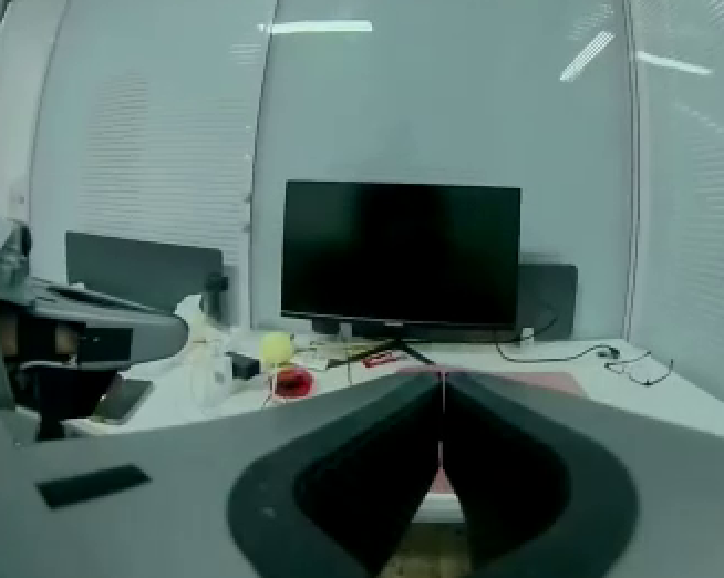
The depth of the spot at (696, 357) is 61 centimetres.
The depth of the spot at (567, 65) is 77 centimetres.
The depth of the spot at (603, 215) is 86 centimetres.
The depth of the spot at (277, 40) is 95 centimetres.
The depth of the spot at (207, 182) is 109 centimetres.
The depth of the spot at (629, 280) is 88 centimetres.
